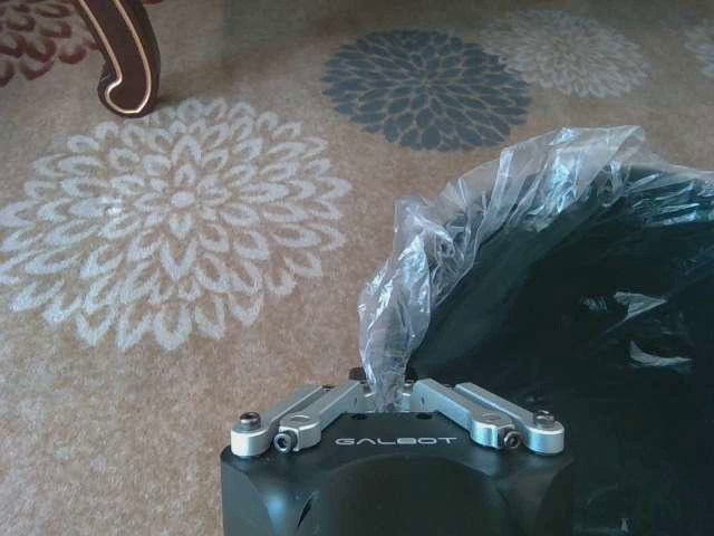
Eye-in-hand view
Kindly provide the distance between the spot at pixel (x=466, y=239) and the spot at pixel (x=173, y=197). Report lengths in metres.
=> 0.511
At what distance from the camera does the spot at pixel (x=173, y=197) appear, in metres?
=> 0.591
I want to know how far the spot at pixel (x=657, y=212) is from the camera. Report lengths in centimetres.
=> 19.9
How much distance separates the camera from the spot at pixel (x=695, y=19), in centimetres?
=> 100.0
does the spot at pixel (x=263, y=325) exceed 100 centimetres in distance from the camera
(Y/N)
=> N
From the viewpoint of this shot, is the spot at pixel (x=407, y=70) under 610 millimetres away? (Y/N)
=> N
